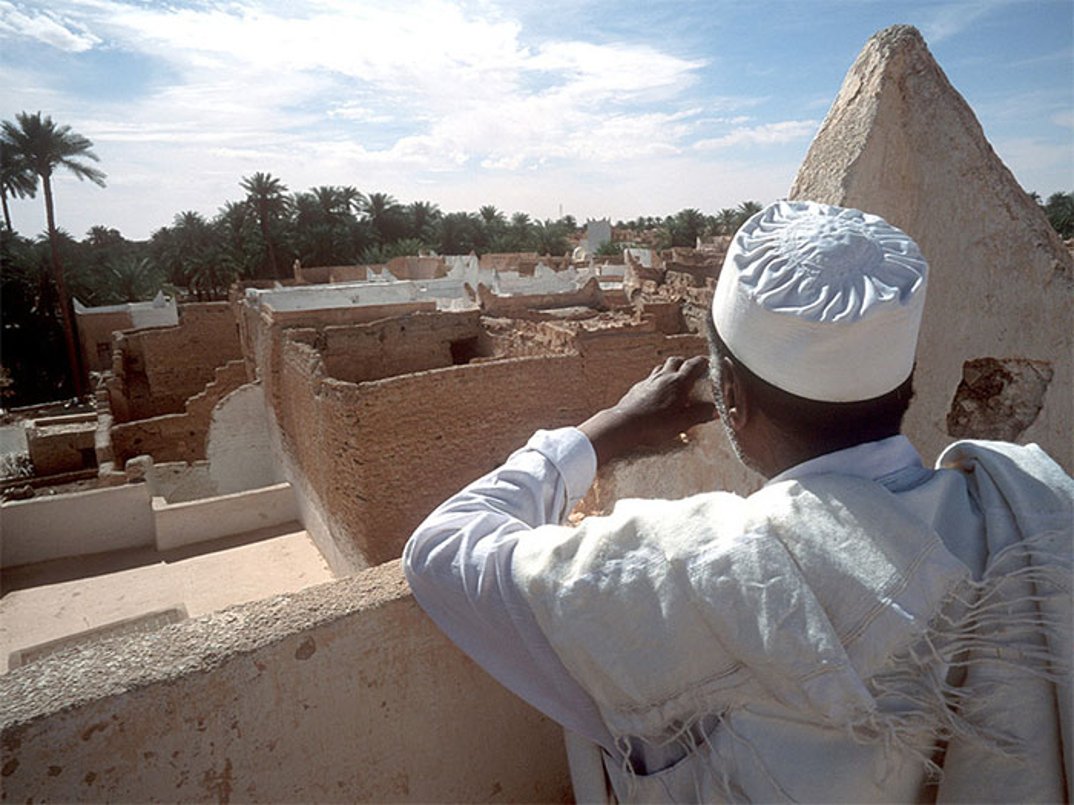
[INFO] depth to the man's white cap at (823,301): 28.5 inches
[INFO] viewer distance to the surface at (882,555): 26.5 inches
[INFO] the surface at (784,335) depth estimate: 29.3 inches
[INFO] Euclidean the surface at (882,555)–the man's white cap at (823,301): 8.8 inches
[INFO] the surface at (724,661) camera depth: 27.8 inches
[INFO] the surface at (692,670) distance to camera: 28.1 inches
